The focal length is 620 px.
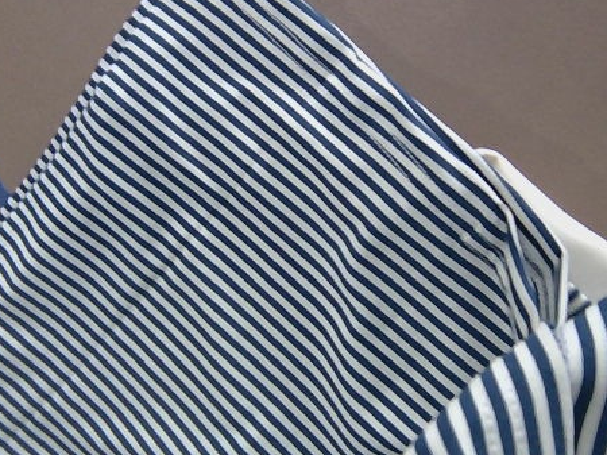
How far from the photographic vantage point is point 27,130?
0.30 metres

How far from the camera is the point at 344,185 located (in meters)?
0.25

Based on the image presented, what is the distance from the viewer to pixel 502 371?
21.4 cm

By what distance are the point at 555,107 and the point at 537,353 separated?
9.4 cm

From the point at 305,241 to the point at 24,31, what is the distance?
0.569ft

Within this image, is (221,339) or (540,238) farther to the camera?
(221,339)

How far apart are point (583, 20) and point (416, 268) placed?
4.43 inches

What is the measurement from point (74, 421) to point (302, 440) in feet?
0.35

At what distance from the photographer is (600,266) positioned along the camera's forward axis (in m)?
0.23

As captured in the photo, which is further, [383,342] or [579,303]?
[383,342]

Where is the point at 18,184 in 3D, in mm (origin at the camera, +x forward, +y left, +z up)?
(302, 137, 21)

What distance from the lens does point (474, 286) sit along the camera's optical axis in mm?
235

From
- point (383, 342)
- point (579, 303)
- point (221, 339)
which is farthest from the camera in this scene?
point (221, 339)

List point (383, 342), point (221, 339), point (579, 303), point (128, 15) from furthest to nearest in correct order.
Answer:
point (128, 15) > point (221, 339) > point (383, 342) > point (579, 303)

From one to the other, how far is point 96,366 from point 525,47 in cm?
22.7

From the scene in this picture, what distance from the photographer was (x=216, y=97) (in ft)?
0.89

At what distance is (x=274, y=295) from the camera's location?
0.26m

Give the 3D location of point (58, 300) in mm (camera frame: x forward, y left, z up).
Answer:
(289, 114, -34)

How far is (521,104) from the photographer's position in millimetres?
243

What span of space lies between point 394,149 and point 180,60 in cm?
10.4

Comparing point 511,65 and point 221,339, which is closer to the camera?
point 511,65

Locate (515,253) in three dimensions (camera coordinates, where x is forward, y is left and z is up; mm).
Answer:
(227, -78, -9)

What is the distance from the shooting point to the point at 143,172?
0.28 metres
